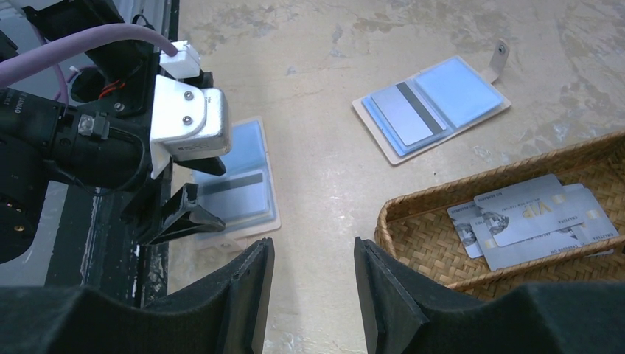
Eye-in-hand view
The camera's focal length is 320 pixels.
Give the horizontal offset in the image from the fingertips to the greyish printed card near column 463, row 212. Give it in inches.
6.0 in to the right

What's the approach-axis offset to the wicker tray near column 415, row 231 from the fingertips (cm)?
12.2 cm

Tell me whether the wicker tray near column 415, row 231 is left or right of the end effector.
right

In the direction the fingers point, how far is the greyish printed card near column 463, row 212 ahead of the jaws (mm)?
133 mm

